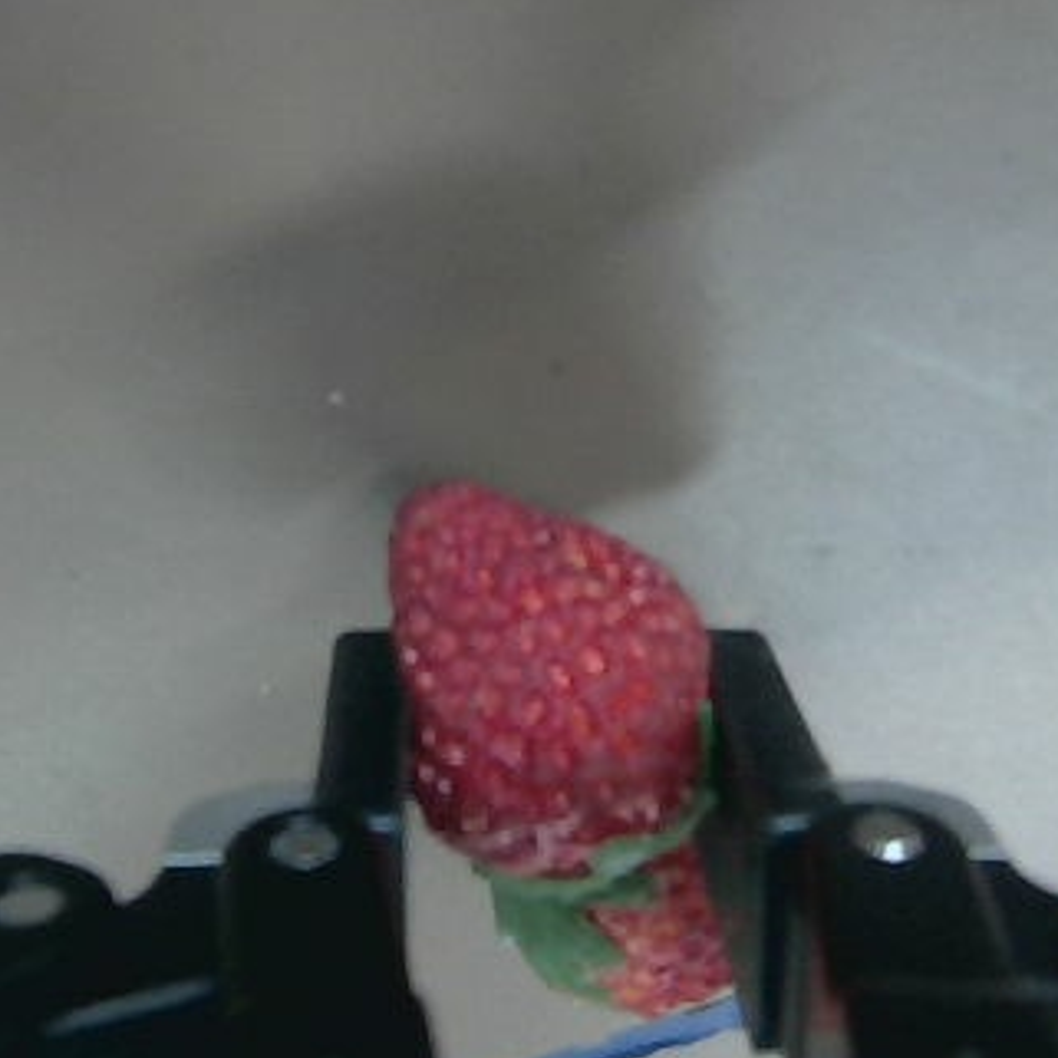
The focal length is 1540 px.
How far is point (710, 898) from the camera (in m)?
0.152
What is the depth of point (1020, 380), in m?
0.132
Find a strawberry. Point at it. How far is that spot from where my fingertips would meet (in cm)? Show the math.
Where the fingertips would meet: at (552, 724), depth ≈ 15.9 cm
Strawberry: at (552, 644), depth ≈ 13.0 cm
Forward = object depth - fingertip depth = 13.0 - 15.9 = -2.9 cm
Right of the fingertips ≈ -0.2 cm
Down from the fingertips ≈ -1.4 cm
Total distance = √(forward² + right² + down²) = √((-2.9)² + (-0.2)² + (-1.4)²) = 3.2 cm
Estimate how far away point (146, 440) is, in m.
0.140
